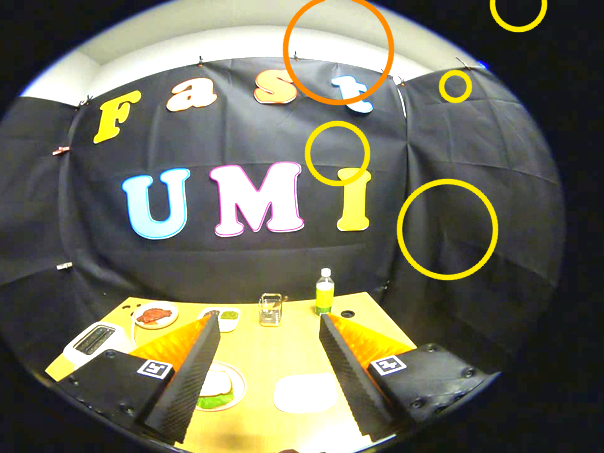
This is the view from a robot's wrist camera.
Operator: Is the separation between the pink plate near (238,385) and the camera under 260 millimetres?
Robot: No
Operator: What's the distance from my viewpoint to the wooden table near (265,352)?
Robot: 490 millimetres
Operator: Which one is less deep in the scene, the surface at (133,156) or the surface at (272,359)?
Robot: The surface at (272,359)
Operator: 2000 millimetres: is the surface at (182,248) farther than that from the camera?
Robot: No
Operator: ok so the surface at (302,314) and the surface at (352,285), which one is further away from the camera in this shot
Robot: The surface at (352,285)
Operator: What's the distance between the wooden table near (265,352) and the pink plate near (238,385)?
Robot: 163 millimetres
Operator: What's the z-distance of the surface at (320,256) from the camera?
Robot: 898 millimetres
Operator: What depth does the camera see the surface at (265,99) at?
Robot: 747 millimetres
